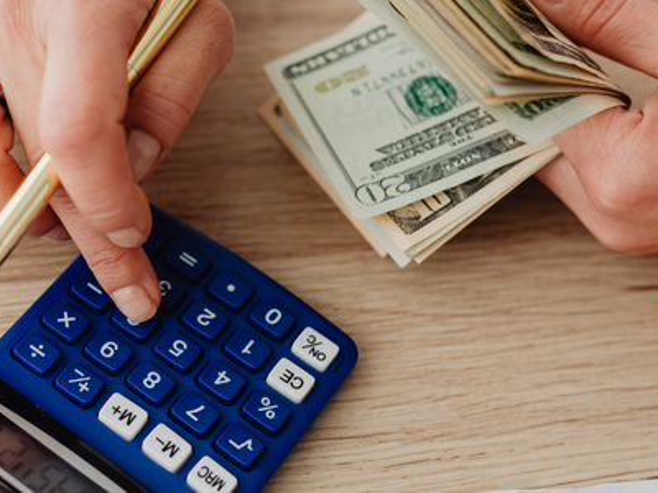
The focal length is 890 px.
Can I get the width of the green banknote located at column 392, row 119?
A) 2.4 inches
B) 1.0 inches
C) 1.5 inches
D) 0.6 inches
A
